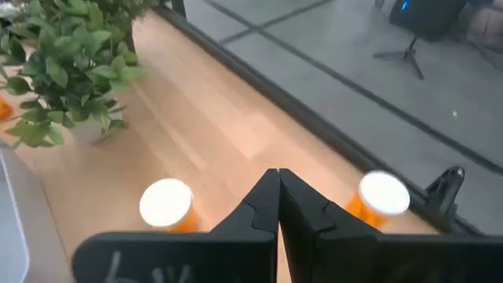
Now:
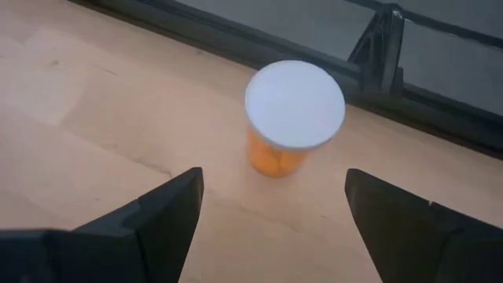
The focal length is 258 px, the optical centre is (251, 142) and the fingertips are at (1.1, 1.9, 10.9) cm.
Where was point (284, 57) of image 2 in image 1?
[378, 169]
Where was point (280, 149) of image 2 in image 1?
[370, 212]
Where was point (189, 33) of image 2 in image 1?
[328, 139]
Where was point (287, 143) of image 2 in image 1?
[377, 208]
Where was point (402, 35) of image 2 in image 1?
[459, 186]
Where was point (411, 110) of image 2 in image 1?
[458, 234]
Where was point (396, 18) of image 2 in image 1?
[459, 176]
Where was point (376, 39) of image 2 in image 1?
[444, 183]
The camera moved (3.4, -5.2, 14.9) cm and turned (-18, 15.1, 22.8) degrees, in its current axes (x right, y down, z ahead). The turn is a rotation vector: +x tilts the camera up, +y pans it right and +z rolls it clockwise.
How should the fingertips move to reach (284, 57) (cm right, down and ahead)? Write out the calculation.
In image 1: (378, 169)
Lens distortion: small
Corrected for the turn = (378, 169) rotated by (18, -15.1, -22.8) degrees = (291, 53)
Disparity in x = 291 - 284 = 7 px, too small to triangulate
Depth by eye ≈ 19.9 cm
Right of the camera = (x - centre x) · depth / focal length = (284 - 251) · 19.9 / 258 = 2.5 cm
Down from the camera = (y - centre y) · depth / focal length = (57 - 142) · 19.9 / 258 = -6.6 cm
From the fingertips = (right, down, depth) - fingertips = (2.5, -6.6, 19.9) - (1.1, 1.9, 10.9) = (1.4, -8.5, 9.0) cm
Between the fingers? no
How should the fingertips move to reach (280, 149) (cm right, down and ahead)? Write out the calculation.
In image 1: (370, 212)
Lens distortion: small
Corrected for the turn = (370, 212) rotated by (18, -15.1, -22.8) degrees = (296, 95)
Disparity in y = 95 - 149 = -54 px
Pixels from centre = 95 - 142 = -47 px
Depth = (focal length · move down - pixels from centre · move ahead) / disparity = (258 · (-5.2) - (-47) · 14.9) / (-54) = (-1341.6 - (-700.3)) / (-54) = -641.3 / (-54) = 11.9 cm
Right of the camera = (x - centre x) · depth / focal length = (280 - 251) · 11.9 / 258 = 1.3 cm
Down from the camera = (y - centre y) · depth / focal length = (149 - 142) · 11.9 / 258 = 0.3 cm
From the fingertips = (right, down, depth) - fingertips = (1.3, 0.3, 11.9) - (1.1, 1.9, 10.9) = (0.2, -1.6, 1.0) cm
Between the fingers? maybe
